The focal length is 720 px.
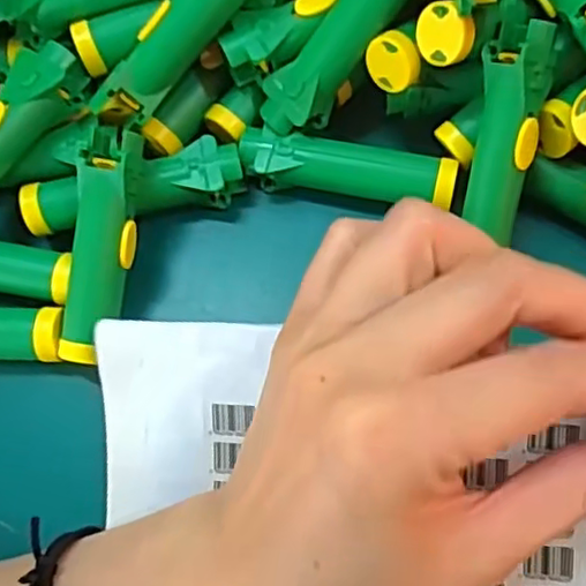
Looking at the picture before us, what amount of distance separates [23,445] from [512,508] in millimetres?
330

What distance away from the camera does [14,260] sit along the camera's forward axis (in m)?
0.279

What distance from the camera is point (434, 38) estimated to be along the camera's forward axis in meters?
0.238

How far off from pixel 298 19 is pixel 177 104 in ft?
0.183

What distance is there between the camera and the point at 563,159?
0.254 m

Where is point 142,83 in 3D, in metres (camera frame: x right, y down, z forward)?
(-0.052, -0.073, 0.262)

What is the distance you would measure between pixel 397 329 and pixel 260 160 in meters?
0.122

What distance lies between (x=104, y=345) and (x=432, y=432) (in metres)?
0.129

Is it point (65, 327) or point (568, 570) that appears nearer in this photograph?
point (568, 570)

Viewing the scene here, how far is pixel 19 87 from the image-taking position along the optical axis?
0.262 meters

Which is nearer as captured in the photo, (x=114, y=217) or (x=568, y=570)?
(x=568, y=570)

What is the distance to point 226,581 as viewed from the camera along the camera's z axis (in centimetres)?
18.3

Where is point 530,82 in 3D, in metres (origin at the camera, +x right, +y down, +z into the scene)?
(0.078, -0.068, 0.233)

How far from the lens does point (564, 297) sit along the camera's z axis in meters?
0.167

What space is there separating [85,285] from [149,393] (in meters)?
0.047

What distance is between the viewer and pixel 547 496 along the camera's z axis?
0.567 ft

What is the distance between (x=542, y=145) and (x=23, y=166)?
189 millimetres

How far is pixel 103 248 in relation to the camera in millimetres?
254

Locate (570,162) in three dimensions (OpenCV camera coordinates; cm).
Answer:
(10.0, -4.7, 25.4)

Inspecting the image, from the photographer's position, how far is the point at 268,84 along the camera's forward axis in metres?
0.268
